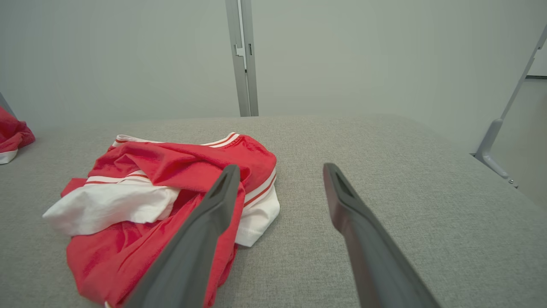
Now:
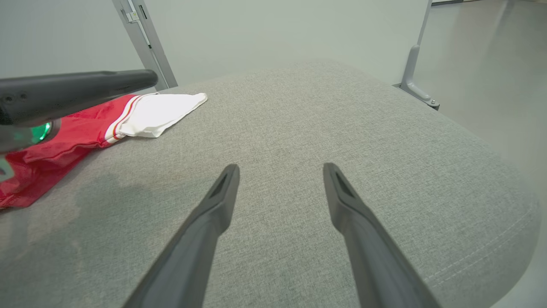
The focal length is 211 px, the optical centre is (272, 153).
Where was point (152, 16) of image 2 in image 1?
[256, 53]
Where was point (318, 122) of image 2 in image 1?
[403, 181]
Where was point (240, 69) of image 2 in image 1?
[315, 108]
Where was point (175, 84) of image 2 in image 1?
[256, 113]
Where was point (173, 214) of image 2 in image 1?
[270, 229]
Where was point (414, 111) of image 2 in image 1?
[504, 194]
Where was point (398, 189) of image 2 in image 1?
[484, 267]
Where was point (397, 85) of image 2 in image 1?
[472, 155]
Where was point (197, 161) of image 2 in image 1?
[290, 189]
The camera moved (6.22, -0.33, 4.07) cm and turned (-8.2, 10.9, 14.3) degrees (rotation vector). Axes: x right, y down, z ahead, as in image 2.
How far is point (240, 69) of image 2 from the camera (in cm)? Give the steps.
In image 1: (315, 108)
Lens distortion: small
Without the rotation = (315, 108) rotated by (8.2, -10.9, -14.3) degrees = (259, 72)
Disparity in x = 259 − 240 = 19 px
Pixels from centre = 259 − 272 = -13 px
Depth = (focal length × move right − pixels from centre × move ahead) / disparity = (211 × 6.22 − (-13) × 4.07) / 19 = (1312.42 − (-52.91)) / 19 = 1365.33 / 19 = 71.9 cm
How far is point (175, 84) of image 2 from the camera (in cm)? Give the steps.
In image 1: (256, 113)
Lens distortion: small
Without the rotation = (256, 113) rotated by (8.2, -10.9, -14.3) degrees = (199, 90)
Disparity in x = 199 − 175 = 24 px
Pixels from centre = 199 − 272 = -73 px
Depth = (focal length × move right − pixels from centre × move ahead) / disparity = (211 × 6.22 − (-73) × 4.07) / 24 = (1312.42 − (-297.11)) / 24 = 1609.53 / 24 = 67.1 cm
